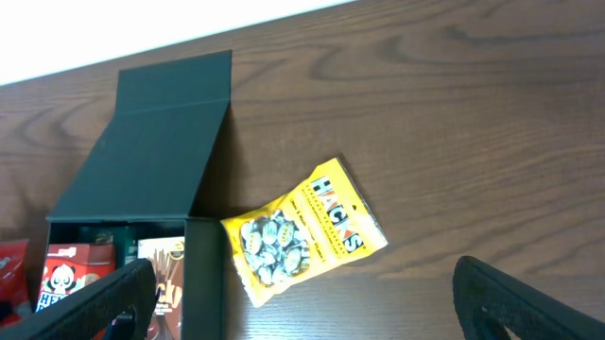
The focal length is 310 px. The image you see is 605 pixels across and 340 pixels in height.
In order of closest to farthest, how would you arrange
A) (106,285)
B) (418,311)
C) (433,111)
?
(106,285) → (418,311) → (433,111)

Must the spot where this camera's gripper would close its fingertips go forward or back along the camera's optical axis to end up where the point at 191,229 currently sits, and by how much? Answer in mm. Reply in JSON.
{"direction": "forward", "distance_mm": 232}

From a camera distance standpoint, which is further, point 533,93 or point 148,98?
point 148,98

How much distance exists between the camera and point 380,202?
0.351 meters

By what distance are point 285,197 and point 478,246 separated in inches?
8.41

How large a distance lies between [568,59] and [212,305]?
47.8 cm

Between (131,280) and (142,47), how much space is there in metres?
0.512

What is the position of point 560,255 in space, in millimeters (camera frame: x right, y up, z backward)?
(254, -85, -297)

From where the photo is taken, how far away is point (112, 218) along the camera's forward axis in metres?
0.348

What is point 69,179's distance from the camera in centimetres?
48.3

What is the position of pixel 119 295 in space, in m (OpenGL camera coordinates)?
(-0.046, -0.033, -0.078)

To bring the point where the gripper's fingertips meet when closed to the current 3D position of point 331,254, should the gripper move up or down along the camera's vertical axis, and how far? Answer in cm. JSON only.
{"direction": "down", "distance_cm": 5.9}

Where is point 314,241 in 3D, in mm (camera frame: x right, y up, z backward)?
(16, -81, -339)

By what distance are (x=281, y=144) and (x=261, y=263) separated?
5.84 inches

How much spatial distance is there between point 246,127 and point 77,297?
0.357 m

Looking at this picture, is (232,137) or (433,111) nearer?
(433,111)

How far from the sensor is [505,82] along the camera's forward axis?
13.29 inches

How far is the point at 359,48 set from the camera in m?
0.392

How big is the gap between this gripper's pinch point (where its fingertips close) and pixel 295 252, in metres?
0.256

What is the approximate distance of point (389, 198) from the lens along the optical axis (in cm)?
34.9

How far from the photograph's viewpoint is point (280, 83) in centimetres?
41.3

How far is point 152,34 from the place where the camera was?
0.467 meters

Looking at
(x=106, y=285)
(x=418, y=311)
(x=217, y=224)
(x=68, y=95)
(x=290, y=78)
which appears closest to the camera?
(x=106, y=285)

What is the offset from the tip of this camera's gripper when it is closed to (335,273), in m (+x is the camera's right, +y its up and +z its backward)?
(0.041, -0.085, -0.256)

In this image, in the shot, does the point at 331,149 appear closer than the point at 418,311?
No

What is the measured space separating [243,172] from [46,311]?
34.2cm

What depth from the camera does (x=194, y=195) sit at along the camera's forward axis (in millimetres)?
334
